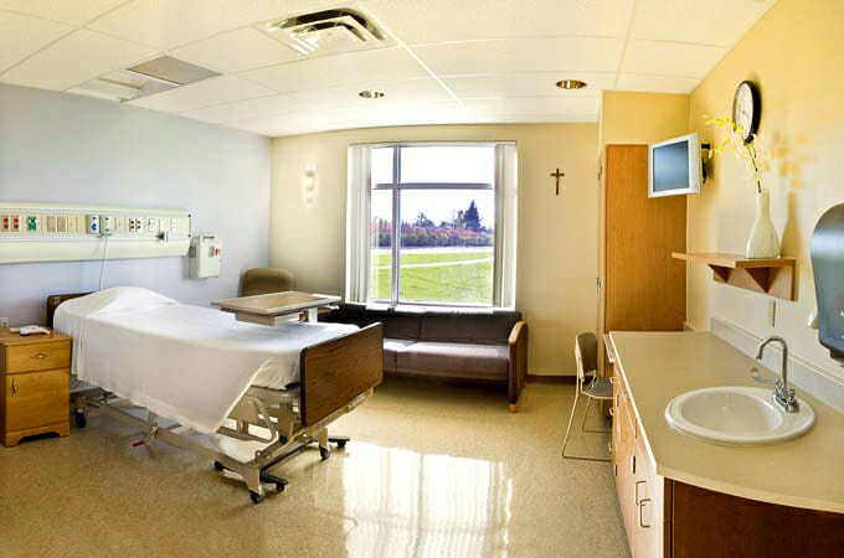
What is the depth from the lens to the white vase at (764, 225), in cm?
230.1
